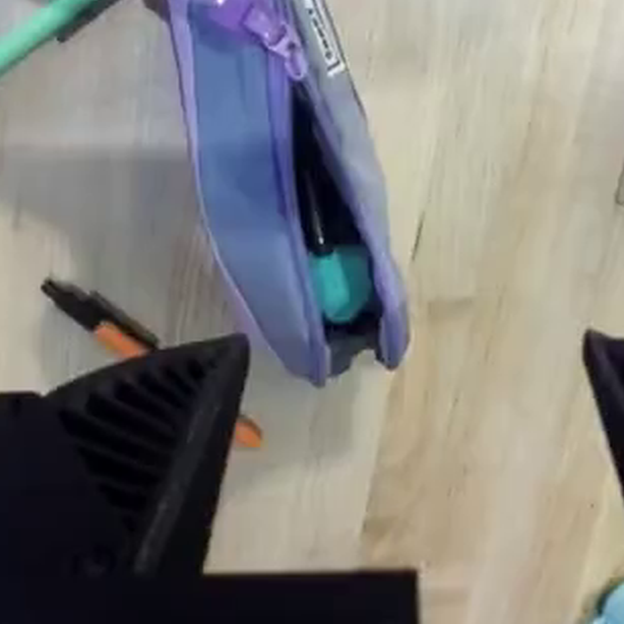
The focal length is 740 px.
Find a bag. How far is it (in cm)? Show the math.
Position in the image: (283, 149)
Endpoints: (195, 172), (368, 136)
Span in pixels = √((368 - 195)² + (172 - 136)²) = 177 px
Physical span ≈ 8.0 cm
Distance from the camera = focal length × physical span / span in pixels = 740 × 8.0 / 177 = 33.4 cm
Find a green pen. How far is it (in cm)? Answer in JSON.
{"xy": [80, 5], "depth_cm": 34.2}
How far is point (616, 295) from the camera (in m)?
0.505
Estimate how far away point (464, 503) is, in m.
0.498
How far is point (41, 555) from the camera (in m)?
0.110
